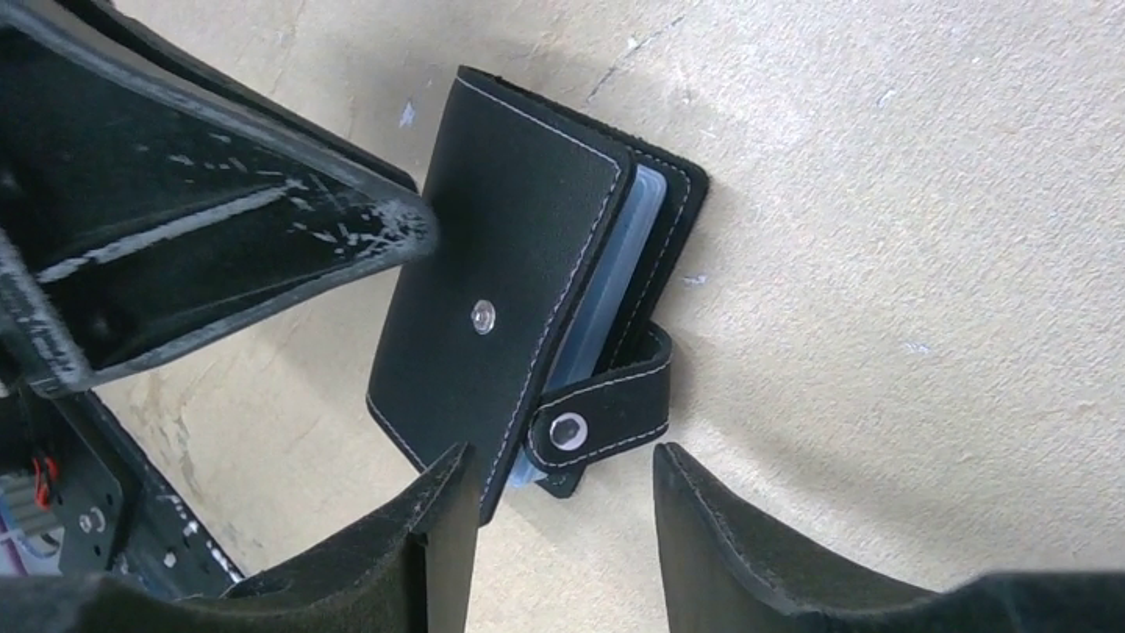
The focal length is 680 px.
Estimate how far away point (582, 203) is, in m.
0.148
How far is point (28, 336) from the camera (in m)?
0.124
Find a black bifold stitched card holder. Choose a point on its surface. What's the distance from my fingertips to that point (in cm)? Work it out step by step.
Where the fingertips would meet: pixel (564, 456), depth ≈ 15.0 cm
Black bifold stitched card holder: pixel (524, 350), depth ≈ 16.1 cm
Ahead = object depth − fingertip depth = 16.1 − 15.0 = 1.1 cm
Right of the fingertips ≈ -1.0 cm
Down from the fingertips ≈ -2.4 cm
Straight-line distance = √(ahead² + right² + down²) = √(1.1² + (-1.0)² + (-2.4)²) = 2.8 cm
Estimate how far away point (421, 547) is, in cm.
9.1
